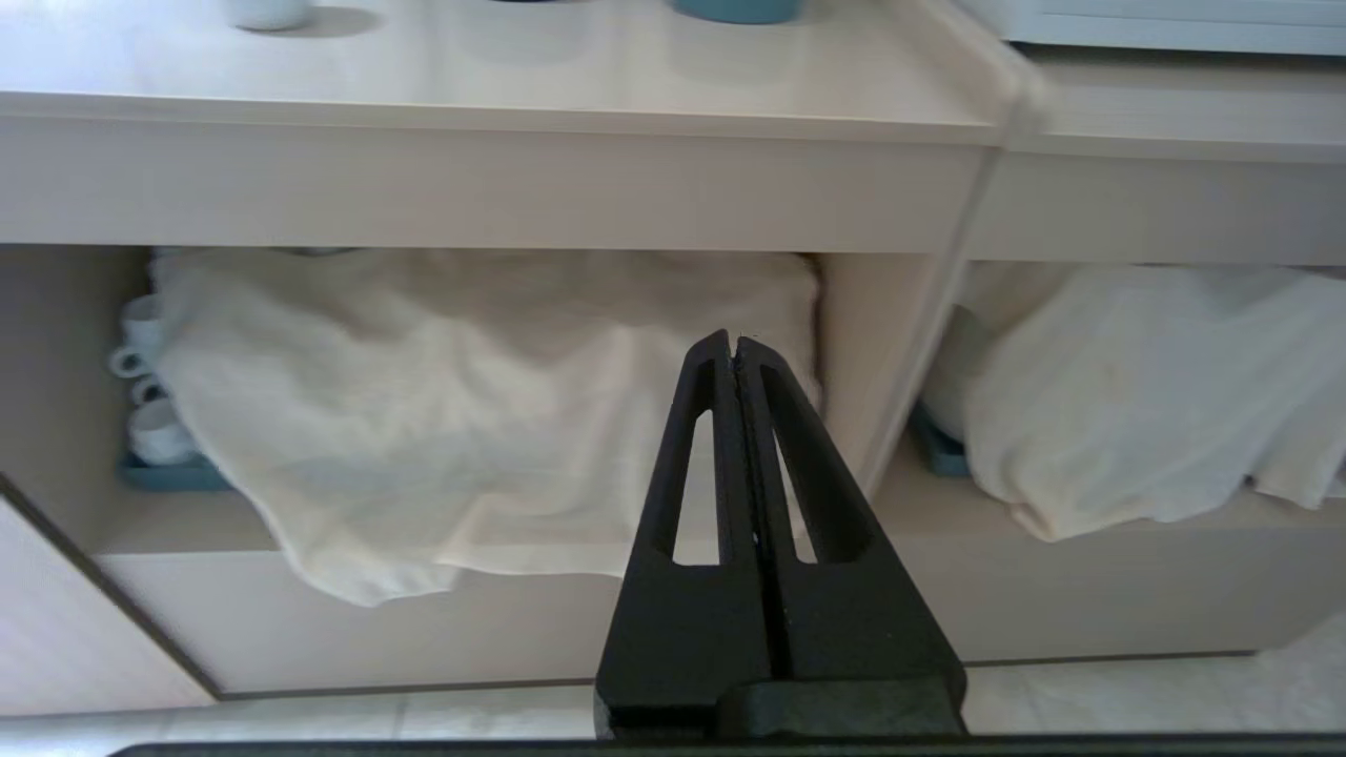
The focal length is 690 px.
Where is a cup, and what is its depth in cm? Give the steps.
Location: (161, 437)
Edge pixels: (140, 408), (174, 463)
Size in the image = sqrt((174 - 140)^2 + (463 - 408)^2) = 65 px
Actual size ≈ 7.2 cm
Distance from the camera = focal length * actual size / size in the image = 690 * 7.2 / 65 = 76.4 cm
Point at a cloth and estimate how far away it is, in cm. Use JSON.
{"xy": [423, 390], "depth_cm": 71.9}
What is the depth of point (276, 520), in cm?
72.3
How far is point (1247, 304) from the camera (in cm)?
72.3
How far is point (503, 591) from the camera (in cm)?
83.0
